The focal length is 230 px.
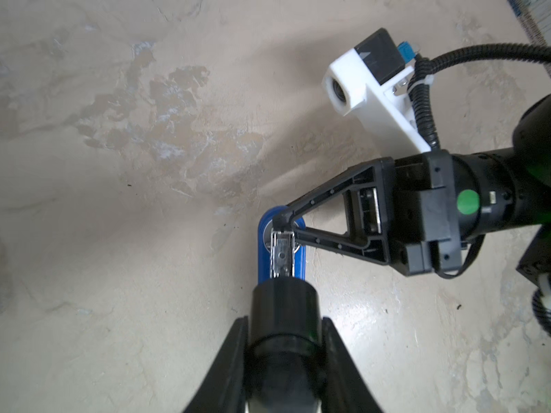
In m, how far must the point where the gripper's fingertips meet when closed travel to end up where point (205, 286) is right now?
0.13

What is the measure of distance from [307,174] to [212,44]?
16.0 centimetres

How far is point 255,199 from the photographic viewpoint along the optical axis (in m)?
0.23

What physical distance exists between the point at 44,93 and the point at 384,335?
0.38 metres

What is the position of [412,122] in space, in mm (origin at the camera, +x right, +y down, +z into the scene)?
(98, -56, 160)

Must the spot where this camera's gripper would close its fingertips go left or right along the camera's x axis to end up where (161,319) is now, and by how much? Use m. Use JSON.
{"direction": "left", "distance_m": 0.098}

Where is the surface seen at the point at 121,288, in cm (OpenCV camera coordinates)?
(-12.8, 6.4, 19.8)

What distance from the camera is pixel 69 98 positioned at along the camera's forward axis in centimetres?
20.7

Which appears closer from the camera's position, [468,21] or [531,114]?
[531,114]

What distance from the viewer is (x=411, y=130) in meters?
0.15

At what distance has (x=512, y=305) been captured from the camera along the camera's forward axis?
0.27 m

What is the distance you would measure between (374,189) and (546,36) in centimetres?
50.7

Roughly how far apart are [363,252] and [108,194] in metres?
0.21

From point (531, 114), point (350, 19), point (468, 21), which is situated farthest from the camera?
point (468, 21)

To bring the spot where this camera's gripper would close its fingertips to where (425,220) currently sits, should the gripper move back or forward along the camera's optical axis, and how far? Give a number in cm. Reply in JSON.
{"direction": "forward", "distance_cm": 2.9}

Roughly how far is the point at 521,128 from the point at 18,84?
1.252ft

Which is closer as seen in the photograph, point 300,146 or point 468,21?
point 300,146

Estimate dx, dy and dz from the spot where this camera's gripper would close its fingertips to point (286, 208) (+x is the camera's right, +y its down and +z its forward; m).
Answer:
(0.006, -0.047, 0.071)

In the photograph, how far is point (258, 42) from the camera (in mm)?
249

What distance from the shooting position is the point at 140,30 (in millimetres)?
226

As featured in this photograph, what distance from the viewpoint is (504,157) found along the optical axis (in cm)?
15.4

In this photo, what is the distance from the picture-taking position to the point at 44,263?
19.0 centimetres

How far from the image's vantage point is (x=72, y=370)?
7.32 inches

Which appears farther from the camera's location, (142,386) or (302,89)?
(302,89)

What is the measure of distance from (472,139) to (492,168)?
0.19 meters

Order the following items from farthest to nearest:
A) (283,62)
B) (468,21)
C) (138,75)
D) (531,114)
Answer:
(468,21), (283,62), (138,75), (531,114)

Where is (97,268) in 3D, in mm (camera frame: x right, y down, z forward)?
(-147, 48, 197)
